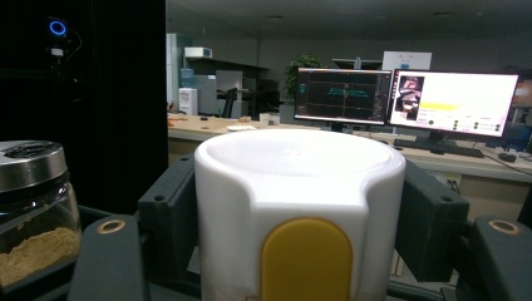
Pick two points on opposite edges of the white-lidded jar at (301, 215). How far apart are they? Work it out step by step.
Actual size: about 5.5 cm
Opposite edges: (198, 215), (398, 215)
Size in the image = 398 - 198 = 200 px
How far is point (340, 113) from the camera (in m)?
1.769
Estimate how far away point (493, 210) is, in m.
1.225
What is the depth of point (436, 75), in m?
1.532
